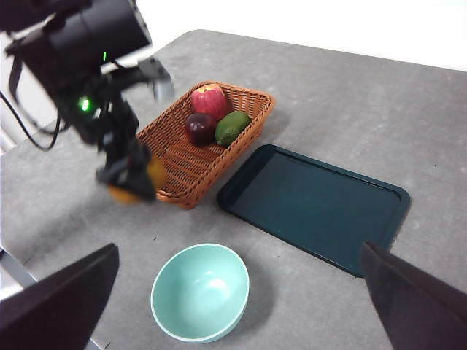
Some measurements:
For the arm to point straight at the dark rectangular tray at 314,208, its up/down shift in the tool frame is 15.9 centimeters down.
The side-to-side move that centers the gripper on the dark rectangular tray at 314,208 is 11.5 centimeters to the right.
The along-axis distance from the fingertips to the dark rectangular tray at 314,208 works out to 34.6 centimeters.
